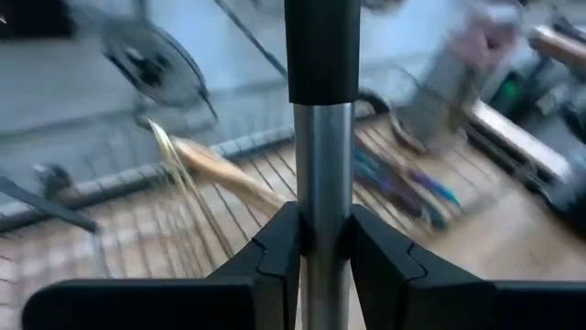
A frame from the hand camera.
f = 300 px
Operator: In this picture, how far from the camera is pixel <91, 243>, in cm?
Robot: Around 38.0 centimetres.
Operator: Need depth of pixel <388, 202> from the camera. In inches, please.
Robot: Around 20.4 inches.
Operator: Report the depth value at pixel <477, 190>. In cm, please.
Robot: Around 57.8 centimetres.
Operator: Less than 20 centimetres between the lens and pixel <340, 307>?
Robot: Yep.
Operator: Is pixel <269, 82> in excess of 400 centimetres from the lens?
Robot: Nope.
